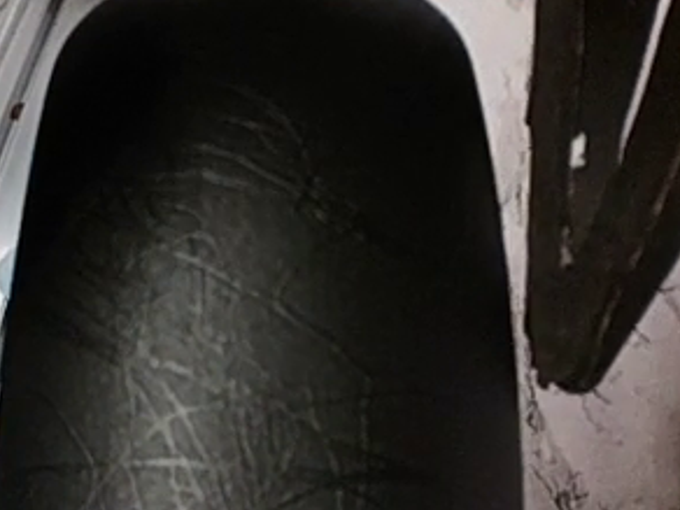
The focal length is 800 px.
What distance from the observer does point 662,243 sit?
8.2 centimetres

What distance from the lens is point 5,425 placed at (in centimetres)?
8.1

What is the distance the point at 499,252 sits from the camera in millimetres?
96

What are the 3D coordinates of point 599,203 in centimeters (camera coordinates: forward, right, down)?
(9.1, 3.0, -0.6)

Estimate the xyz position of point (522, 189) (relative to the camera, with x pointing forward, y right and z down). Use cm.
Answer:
(32.4, 7.5, -2.7)

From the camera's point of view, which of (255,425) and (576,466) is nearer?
(255,425)

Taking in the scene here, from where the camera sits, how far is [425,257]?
0.283 ft

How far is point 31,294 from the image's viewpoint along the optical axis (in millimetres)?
86

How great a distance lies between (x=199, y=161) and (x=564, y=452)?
0.736ft

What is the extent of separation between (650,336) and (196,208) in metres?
0.257

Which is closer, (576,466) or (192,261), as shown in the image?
(192,261)

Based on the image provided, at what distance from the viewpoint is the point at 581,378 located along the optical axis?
0.304ft

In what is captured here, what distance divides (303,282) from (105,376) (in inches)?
0.87

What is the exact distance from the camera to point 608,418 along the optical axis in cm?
28.0

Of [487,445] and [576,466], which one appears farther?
[576,466]

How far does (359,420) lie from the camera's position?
3.00 inches

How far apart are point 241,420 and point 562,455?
0.731ft

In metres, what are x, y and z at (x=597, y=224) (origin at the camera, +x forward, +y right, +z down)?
(0.092, 0.030, -0.004)

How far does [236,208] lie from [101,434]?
0.027 metres

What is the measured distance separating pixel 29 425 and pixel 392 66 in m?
0.059

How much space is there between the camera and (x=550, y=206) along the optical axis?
0.104 metres
